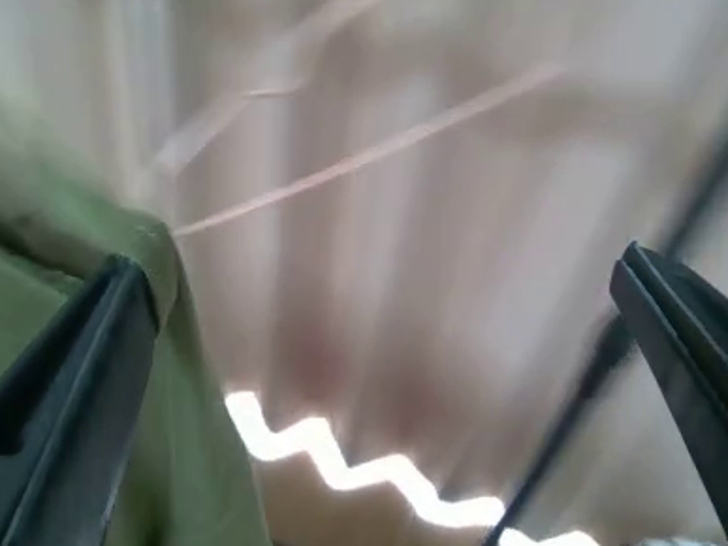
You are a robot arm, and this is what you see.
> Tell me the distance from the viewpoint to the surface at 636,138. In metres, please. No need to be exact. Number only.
0.70
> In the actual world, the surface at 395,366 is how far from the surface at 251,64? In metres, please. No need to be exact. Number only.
0.56
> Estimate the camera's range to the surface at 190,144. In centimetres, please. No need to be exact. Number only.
85
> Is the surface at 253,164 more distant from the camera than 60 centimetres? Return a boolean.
True
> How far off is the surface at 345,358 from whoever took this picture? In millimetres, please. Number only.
1089
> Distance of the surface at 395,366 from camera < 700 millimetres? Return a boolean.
False
